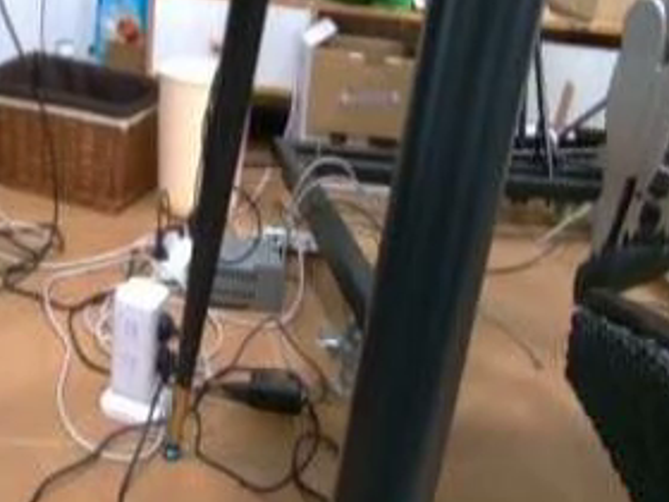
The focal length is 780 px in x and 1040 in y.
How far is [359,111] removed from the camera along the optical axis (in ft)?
7.428

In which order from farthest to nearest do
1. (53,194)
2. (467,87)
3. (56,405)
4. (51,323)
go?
1. (53,194)
2. (51,323)
3. (56,405)
4. (467,87)

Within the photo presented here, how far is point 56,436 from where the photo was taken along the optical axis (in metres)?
1.126

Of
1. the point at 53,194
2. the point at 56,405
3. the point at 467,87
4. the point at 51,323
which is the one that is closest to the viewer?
the point at 467,87

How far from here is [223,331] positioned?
59.00 inches

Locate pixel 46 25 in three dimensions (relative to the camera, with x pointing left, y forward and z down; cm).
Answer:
(94.2, 244.3, -55.8)

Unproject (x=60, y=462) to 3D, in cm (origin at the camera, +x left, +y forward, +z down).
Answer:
(40.1, 108.0, 23.3)

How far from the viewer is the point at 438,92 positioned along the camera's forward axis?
337mm

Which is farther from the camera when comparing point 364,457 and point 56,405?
point 56,405

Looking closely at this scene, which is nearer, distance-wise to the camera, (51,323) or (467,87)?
(467,87)

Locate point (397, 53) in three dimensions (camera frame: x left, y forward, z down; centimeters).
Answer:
(-17.2, 230.8, -42.2)

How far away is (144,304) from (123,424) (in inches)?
5.78

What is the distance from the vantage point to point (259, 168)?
225.4cm

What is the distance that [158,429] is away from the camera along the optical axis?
3.850ft

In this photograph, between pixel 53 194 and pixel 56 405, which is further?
pixel 53 194

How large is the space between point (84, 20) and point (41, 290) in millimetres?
1193

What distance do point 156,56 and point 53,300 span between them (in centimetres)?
95.9

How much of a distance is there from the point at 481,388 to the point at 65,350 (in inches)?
30.69

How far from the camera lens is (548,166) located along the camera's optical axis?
7.605ft

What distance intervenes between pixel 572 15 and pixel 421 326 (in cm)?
250.7

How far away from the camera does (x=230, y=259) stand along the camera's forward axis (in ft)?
5.219

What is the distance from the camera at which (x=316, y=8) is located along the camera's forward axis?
234.5cm

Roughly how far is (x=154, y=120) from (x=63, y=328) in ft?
2.242
